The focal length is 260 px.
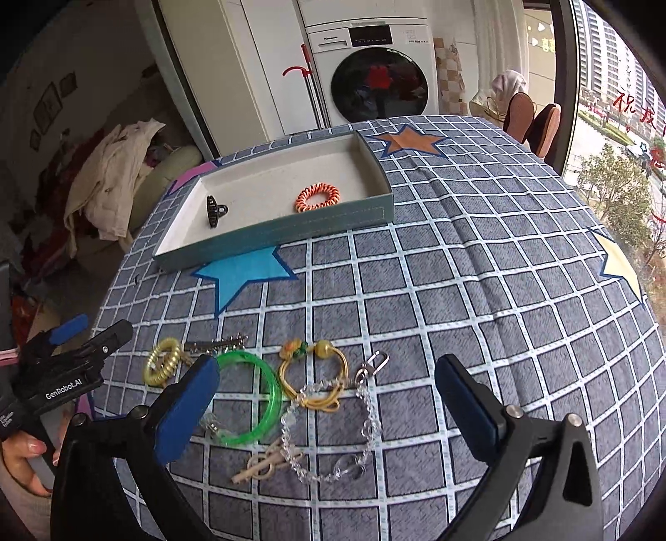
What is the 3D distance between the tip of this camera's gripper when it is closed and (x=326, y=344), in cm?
5.1

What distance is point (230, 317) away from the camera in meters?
0.23

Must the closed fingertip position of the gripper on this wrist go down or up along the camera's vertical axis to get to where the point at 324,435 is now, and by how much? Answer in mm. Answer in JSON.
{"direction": "down", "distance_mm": 64}

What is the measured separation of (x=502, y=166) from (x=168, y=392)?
1.444 feet

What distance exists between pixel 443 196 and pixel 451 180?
44mm

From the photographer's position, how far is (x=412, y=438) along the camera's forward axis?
135mm

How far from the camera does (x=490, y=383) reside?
0.14 metres

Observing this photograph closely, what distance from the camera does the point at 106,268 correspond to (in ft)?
3.40

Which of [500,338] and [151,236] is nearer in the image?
[500,338]

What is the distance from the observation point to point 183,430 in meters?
0.07

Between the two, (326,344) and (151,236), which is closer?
(326,344)

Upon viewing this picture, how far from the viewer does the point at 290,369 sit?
0.600 ft

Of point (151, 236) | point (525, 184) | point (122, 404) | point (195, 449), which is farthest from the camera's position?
point (151, 236)

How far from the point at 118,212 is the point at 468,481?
1.26 meters

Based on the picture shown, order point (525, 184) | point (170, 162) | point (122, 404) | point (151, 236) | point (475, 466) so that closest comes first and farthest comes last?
1. point (475, 466)
2. point (122, 404)
3. point (525, 184)
4. point (151, 236)
5. point (170, 162)

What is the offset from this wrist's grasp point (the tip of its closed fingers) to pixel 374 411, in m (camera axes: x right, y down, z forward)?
(0.031, 0.048, 0.023)

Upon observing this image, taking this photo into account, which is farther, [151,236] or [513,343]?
[151,236]

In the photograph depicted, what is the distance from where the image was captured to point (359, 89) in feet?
3.25

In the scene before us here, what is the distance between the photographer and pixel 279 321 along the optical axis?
212 millimetres

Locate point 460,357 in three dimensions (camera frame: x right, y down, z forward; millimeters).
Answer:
(95, 51, 158)

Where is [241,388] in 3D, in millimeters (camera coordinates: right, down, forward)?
(-66, 81, 180)

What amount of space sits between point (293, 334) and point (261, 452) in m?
0.10

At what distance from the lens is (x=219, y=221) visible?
1.072ft

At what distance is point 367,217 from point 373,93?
3.860 feet

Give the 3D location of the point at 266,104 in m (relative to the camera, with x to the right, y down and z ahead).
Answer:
(-0.295, -0.895, 1.022)

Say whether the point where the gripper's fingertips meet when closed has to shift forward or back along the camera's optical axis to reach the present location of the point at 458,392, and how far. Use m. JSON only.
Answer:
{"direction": "back", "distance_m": 0.048}

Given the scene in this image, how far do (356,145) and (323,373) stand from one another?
1.160 feet
